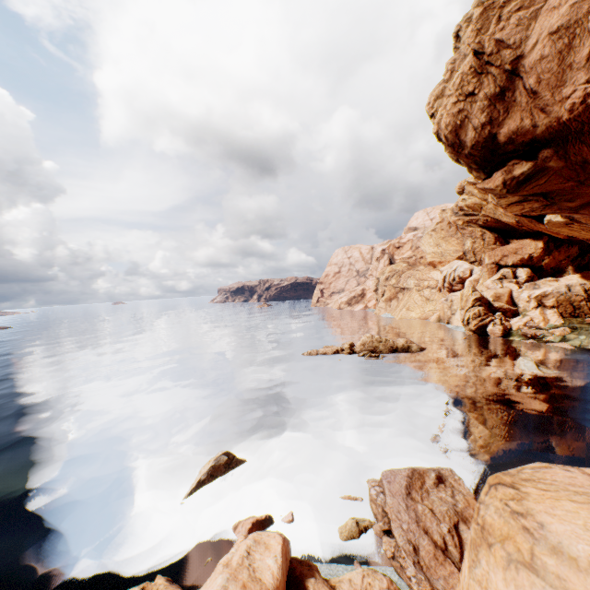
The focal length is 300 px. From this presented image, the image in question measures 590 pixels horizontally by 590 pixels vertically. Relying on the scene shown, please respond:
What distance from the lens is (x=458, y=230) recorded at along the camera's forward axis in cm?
7162

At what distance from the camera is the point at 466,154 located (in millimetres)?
27656

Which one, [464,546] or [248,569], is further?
[464,546]

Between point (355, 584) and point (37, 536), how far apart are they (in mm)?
15746

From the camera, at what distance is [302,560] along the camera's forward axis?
5.80 meters

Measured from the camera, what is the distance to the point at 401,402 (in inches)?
984

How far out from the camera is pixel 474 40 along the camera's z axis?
23.9 metres

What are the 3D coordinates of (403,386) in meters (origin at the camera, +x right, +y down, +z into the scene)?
(10.49, 8.88, 28.56)

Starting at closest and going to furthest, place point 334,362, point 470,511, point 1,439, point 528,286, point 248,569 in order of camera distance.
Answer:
point 248,569 < point 470,511 < point 1,439 < point 334,362 < point 528,286

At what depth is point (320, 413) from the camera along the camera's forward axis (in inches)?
941

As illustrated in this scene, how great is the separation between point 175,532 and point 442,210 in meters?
86.5

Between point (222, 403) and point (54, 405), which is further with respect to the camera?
point (54, 405)

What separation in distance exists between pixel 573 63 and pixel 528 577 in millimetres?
28285

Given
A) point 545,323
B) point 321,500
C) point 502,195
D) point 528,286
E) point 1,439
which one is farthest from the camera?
point 528,286

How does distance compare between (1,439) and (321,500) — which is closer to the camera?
(321,500)

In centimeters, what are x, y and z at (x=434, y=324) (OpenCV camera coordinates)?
(3054, 635, 6450)

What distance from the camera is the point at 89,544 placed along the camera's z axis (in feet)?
41.2

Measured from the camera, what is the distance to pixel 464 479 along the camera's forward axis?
49.7 ft

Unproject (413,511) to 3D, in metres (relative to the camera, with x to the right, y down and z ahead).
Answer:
(4.50, 8.21, 11.20)

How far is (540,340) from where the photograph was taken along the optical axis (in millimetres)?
42719

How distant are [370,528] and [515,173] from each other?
28.3 m

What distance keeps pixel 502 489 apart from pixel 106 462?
22.5 meters

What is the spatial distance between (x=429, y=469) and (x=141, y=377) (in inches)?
1382
